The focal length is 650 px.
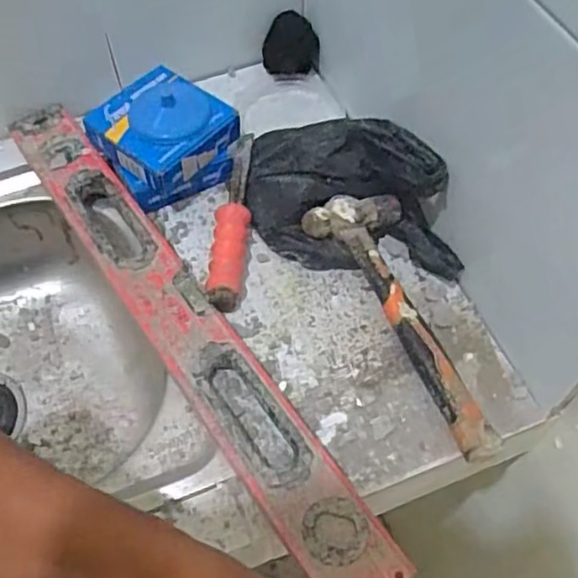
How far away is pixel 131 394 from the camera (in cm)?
67.3

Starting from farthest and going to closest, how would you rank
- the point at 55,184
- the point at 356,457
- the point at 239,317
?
the point at 55,184
the point at 239,317
the point at 356,457

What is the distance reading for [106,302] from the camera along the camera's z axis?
2.406ft

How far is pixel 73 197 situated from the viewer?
62.9 cm

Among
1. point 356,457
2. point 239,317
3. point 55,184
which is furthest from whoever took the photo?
point 55,184

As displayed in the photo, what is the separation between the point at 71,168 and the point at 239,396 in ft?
0.991

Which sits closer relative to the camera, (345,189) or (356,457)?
(356,457)

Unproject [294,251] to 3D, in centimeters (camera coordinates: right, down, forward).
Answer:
(0.5, -3.5, 60.6)

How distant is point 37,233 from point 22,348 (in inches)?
5.06

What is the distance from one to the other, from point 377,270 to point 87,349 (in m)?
0.341

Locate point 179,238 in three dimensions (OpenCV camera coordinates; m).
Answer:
(-0.107, -0.050, 0.631)

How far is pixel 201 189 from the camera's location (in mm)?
663

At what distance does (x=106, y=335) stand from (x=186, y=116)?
10.31 inches

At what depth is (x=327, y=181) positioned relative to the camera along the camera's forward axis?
23.92 inches

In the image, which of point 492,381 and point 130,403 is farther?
point 130,403

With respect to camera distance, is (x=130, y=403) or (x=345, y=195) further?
(x=130, y=403)

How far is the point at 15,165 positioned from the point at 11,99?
0.135m

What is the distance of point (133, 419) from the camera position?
66.1 centimetres

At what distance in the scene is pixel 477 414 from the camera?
50.5 centimetres

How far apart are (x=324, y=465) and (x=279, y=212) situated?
241 millimetres

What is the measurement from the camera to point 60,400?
682 millimetres

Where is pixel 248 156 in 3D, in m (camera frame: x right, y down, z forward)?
(-0.042, -0.136, 0.668)

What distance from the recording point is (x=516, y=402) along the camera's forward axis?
0.539 metres
